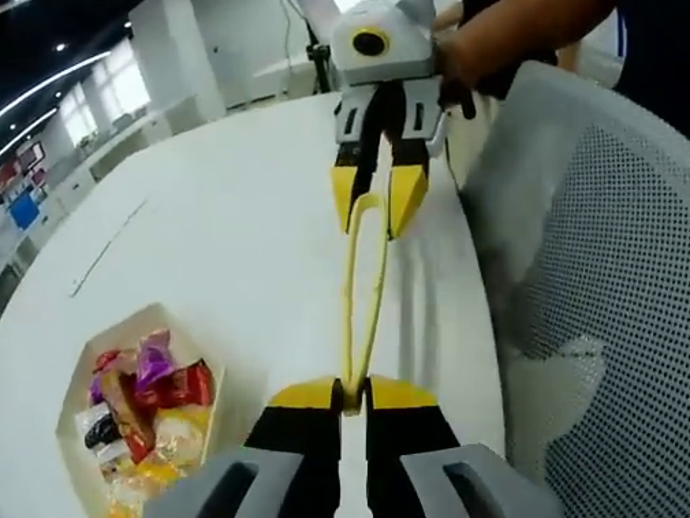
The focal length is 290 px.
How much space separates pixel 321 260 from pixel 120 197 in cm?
66.2

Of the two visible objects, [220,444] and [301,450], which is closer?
[301,450]

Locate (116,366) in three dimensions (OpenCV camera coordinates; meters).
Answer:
(-0.203, 0.097, 0.184)

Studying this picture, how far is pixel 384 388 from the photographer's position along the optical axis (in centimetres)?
9.7

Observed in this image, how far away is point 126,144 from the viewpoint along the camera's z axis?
7.416 feet

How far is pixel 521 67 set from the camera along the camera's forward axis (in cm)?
20.0

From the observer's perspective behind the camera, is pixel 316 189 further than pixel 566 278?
Yes

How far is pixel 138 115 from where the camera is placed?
3.35 m

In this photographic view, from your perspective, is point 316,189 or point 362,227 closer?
point 362,227

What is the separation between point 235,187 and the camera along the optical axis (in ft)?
1.39

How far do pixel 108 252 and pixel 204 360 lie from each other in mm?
385

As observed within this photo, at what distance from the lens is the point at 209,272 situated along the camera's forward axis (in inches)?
11.51

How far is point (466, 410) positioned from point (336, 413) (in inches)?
4.44

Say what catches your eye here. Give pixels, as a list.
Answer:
- container [79, 470]

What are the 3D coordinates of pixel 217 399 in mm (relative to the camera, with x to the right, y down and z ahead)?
(-80, 90, 155)

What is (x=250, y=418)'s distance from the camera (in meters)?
0.17

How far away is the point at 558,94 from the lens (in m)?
0.17

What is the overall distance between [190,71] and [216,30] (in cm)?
119.9
